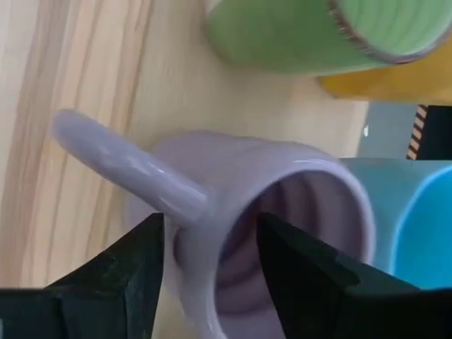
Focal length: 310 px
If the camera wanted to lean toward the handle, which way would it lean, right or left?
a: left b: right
a
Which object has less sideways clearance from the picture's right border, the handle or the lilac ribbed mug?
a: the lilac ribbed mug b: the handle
a
